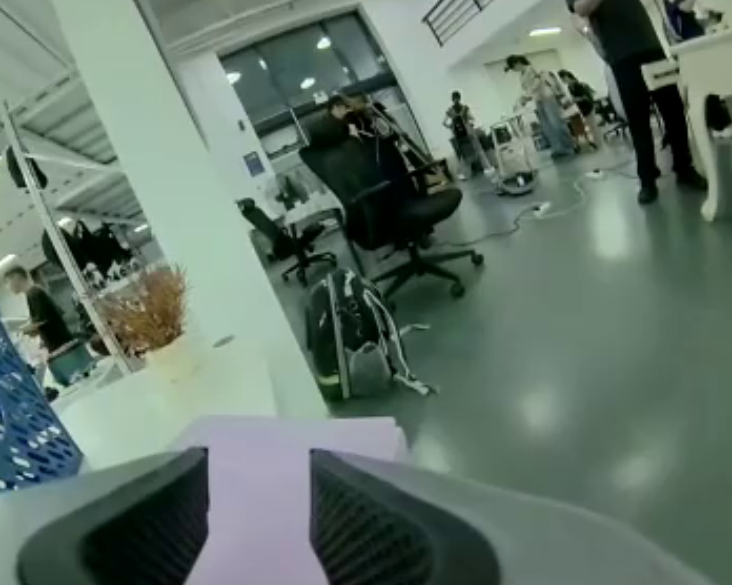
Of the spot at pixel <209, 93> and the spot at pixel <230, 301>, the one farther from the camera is the spot at pixel <209, 93>.
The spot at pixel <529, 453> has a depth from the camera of 0.728 m.
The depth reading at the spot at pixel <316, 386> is 1.029 m.
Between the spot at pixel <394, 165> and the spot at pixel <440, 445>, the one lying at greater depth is the spot at pixel <394, 165>.
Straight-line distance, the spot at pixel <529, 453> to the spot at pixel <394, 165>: 1.650 m.
